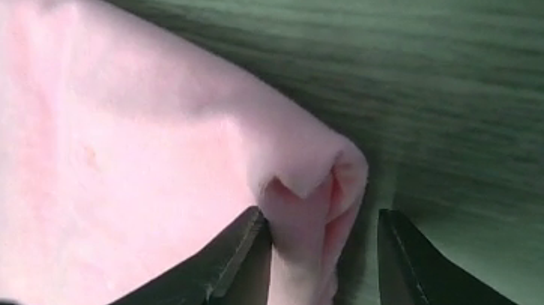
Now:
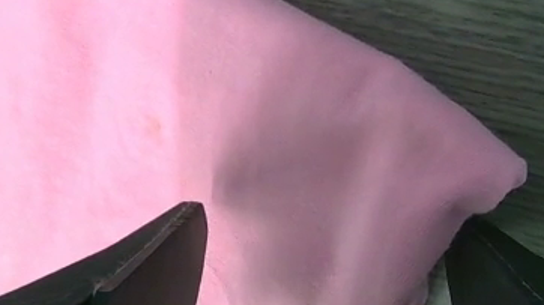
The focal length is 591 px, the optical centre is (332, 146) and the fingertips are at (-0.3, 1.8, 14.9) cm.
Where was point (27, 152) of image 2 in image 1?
[19, 189]
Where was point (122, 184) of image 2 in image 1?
[80, 209]
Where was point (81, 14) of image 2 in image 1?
[35, 67]
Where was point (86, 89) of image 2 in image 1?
[48, 130]
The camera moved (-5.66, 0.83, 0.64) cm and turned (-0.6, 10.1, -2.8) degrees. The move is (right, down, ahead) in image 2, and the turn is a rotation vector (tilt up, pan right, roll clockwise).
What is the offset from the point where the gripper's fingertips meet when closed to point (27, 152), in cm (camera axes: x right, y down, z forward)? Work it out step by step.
Same point in image 1: (19, 189)
Lens distortion: small
With the camera's turn undone = (19, 189) rotated by (0.6, -10.1, 2.8) degrees = (-131, 168)
Disparity in x = -131 - 27 = -158 px
Pixels from centre = -131 - 332 = -463 px
Depth = (focal length * move right - pixels from centre * move ahead) / disparity = (591 * (-5.66) - (-463) * 0.64) / (-158) = (-3345.06 - (-296.32)) / (-158) = -3048.74 / (-158) = 19.3 cm
Right of the camera = (x - centre x) * depth / focal length = (27 - 332) * 19.3 / 591 = -10.0 cm
Down from the camera = (y - centre y) * depth / focal length = (152 - 146) * 19.3 / 591 = 0.2 cm
Offset = (right, down, depth) - fingertips = (-10.0, 0.2, 19.3) - (-0.3, 1.8, 14.9) = (-9.7, -1.6, 4.4) cm
Between the fingers? no
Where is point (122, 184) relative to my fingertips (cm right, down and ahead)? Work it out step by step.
Same point in image 1: (80, 209)
Lens distortion: small
With the camera's turn undone = (80, 209) rotated by (0.6, -10.1, 2.8) degrees = (-57, 192)
Disparity in x = -57 - 122 = -179 px
Pixels from centre = -57 - 332 = -389 px
Depth = (focal length * move right - pixels from centre * move ahead) / disparity = (591 * (-5.66) - (-389) * 0.64) / (-179) = (-3345.06 - (-248.96)) / (-179) = -3096.1 / (-179) = 17.3 cm
Right of the camera = (x - centre x) * depth / focal length = (122 - 332) * 17.3 / 591 = -6.1 cm
Down from the camera = (y - centre y) * depth / focal length = (184 - 146) * 17.3 / 591 = 1.1 cm
Offset = (right, down, depth) - fingertips = (-6.1, 1.1, 17.3) - (-0.3, 1.8, 14.9) = (-5.8, -0.7, 2.4) cm
Between the fingers? no
